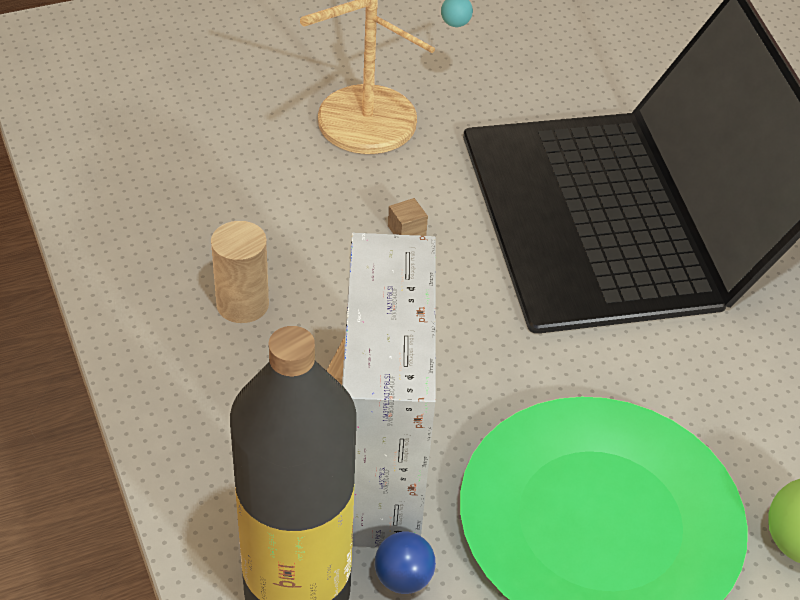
* **the bottle at 294,475 camera distance:** 0.886 metres
* **the point at 629,590 z distance from camera:** 1.088 metres
* **deeper object, the point at 134,586 vs the ball at 405,562:** The point at 134,586
* **measured distance the ball at 405,562 to the point at 667,241:** 0.496 metres
* **the box at 390,380 ↔ the cylinder at 240,271 distance:** 0.298 metres
* **distance camera to the cylinder at 240,271:** 1.219 metres
* **range to the box at 390,380:** 0.972 metres
* **the point at 550,543 depth (from camera):** 1.116 metres
